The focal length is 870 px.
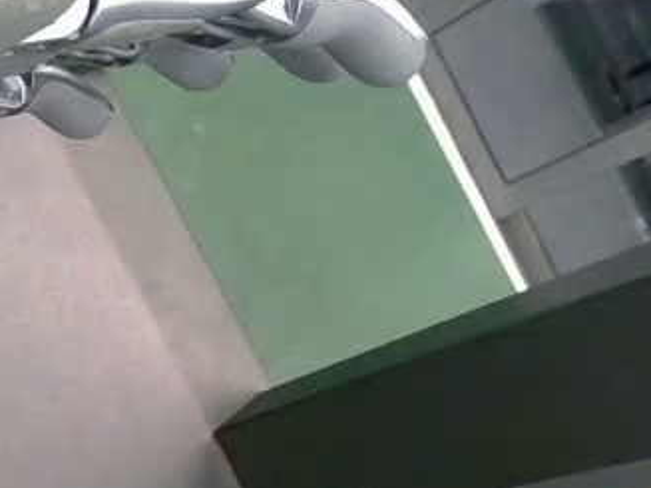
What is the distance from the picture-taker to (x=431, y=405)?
10.47 inches

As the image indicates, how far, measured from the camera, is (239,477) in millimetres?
311

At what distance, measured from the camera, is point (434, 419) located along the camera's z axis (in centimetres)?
26.6

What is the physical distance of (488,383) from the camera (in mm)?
256

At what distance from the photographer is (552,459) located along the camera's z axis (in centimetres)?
25.1

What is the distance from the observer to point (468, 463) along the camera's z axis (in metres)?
0.264

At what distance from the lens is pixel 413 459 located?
0.897 ft

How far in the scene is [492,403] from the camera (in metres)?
0.256

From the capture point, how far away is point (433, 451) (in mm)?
269
